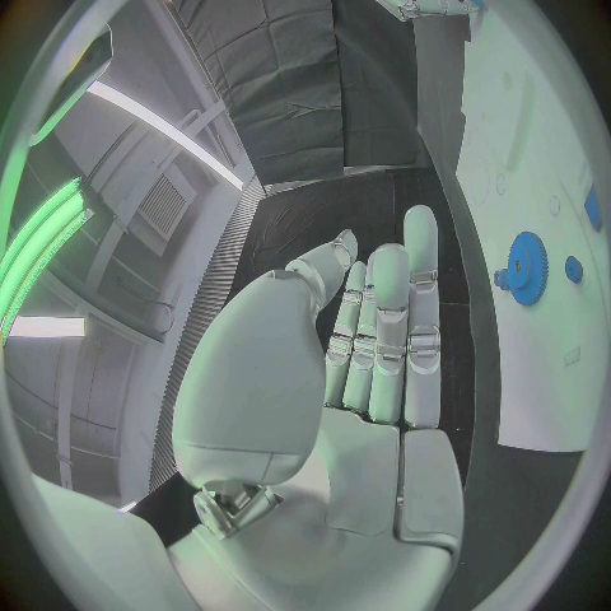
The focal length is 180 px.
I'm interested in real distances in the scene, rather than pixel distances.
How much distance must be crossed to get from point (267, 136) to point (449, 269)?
1.282 metres

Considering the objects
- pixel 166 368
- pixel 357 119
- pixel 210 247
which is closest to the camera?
pixel 357 119

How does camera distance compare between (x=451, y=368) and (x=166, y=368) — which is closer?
(x=451, y=368)

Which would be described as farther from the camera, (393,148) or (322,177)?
(322,177)

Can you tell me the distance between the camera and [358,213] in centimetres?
91.1

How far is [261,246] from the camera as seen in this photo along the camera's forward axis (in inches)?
43.93

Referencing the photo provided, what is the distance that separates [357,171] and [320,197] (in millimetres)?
321

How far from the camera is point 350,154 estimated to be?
1.013m

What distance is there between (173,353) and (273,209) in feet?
3.859

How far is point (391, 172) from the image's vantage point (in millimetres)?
940

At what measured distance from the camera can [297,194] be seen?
3.894 ft

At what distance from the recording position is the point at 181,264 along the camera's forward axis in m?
1.465

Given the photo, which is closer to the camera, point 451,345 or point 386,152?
point 451,345

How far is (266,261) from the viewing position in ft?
3.420

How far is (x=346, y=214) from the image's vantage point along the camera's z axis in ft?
3.074

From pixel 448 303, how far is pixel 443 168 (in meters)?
0.466

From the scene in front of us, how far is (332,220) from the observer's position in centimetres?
95.8

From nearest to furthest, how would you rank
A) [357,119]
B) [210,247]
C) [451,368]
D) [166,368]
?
[451,368]
[357,119]
[166,368]
[210,247]

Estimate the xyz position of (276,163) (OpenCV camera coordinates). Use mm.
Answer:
(-240, -869, 1126)

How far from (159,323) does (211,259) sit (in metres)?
0.689

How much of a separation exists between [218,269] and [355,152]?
123.6cm

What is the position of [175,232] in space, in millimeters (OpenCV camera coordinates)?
(-1444, -652, 1480)

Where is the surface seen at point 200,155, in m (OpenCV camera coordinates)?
(-0.943, -1.059, 1.118)
